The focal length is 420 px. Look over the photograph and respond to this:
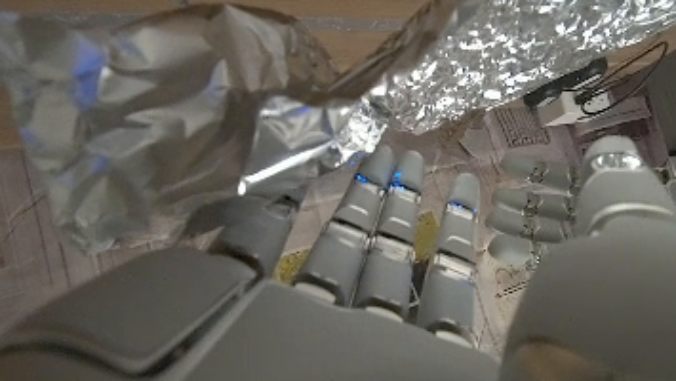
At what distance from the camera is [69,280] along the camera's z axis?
588 mm

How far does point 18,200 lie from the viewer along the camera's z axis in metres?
0.59

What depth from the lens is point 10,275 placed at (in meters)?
0.57

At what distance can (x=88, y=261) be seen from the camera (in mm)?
595

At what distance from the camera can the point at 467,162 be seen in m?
0.78

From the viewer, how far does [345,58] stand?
524 mm

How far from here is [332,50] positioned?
50.1 cm

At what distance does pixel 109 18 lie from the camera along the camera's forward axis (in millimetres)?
388
